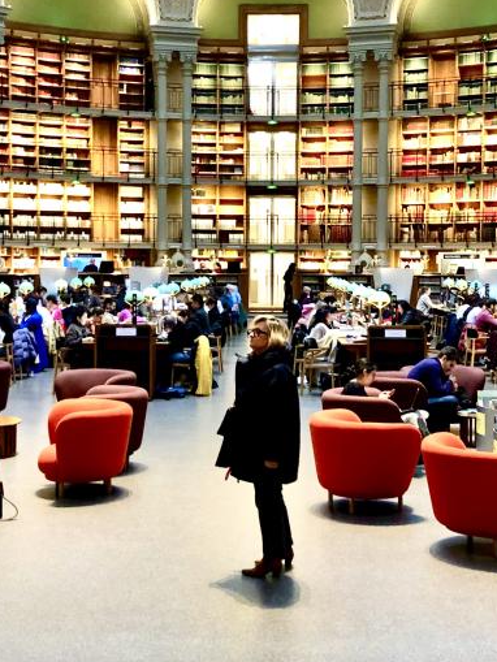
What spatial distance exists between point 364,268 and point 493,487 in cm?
1873

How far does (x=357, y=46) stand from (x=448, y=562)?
20.4 m

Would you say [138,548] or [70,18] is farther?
[70,18]

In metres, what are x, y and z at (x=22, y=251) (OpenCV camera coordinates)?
(-5.58, -1.97, 23.04)

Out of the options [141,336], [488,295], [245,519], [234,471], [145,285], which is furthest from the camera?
[145,285]

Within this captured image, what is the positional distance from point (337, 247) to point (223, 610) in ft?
66.9

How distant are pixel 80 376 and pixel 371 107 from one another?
17179 mm

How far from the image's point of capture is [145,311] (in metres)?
14.6

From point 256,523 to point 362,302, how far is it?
9.52 meters

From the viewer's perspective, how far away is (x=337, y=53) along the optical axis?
975 inches

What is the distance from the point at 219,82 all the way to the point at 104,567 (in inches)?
839

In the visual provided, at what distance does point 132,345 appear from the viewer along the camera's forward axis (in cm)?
1239

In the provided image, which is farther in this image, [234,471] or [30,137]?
[30,137]

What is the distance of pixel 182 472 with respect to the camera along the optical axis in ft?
26.4

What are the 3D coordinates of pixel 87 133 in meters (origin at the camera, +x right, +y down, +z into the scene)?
(-4.15, -5.12, 24.06)

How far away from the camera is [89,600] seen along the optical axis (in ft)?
16.0

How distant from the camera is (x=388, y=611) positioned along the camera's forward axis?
472 cm

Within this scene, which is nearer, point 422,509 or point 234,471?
point 234,471

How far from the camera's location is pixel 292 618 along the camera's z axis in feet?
15.2

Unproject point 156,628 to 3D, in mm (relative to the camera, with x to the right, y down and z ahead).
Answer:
(-437, 1417, 4476)

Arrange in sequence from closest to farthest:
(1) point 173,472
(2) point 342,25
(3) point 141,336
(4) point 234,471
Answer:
(4) point 234,471 < (1) point 173,472 < (3) point 141,336 < (2) point 342,25

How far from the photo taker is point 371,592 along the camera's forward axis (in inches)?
198

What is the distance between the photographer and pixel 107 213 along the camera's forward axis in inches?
957
